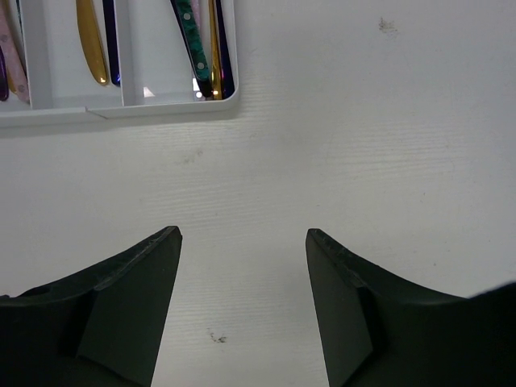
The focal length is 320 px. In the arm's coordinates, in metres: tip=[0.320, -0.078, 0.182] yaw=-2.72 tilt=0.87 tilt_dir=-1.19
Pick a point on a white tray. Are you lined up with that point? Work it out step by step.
White tray: pixel (67, 96)
Where the gripper would land if lowered vertically: (241, 213)
Error right in the image ≈ -0.170 m
Error up in the image ≈ 0.114 m
Image right, in the arm's axes = (cos(yaw), sin(yaw)) = (cos(-2.72), sin(-2.72)) = (-0.912, -0.409)
Image up, in the arm's axes = (-sin(yaw), cos(yaw)) = (0.409, -0.912)
Move = error right × image right + error up × image up = -0.170 × (-0.912, -0.409) + 0.114 × (0.409, -0.912) = (0.202, -0.034) m
New position = tip + move = (0.320, -0.078) + (0.202, -0.034) = (0.522, -0.112) m
Distance to move = √(0.202² + (-0.034)²) = 0.205 m
Lined up (within 0.02 m)? 0.205 ≥ 0.02, so no
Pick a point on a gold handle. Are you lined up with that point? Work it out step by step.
Gold handle: pixel (86, 19)
Where the gripper would land if lowered vertically: (241, 213)
Error right in the image ≈ -0.147 m
Error up in the image ≈ 0.183 m
Image right, in the arm's axes = (cos(yaw), sin(yaw)) = (cos(-2.72), sin(-2.72)) = (-0.912, -0.409)
Image up, in the arm's axes = (-sin(yaw), cos(yaw)) = (0.409, -0.912)
Move = error right × image right + error up × image up = -0.147 × (-0.912, -0.409) + 0.183 × (0.409, -0.912) = (0.209, -0.107) m
New position = tip + move = (0.320, -0.078) + (0.209, -0.107) = (0.529, -0.185) m
Distance to move = √(0.209² + (-0.107)²) = 0.235 m
Lined up (within 0.02 m)? 0.235 ≥ 0.02, so no
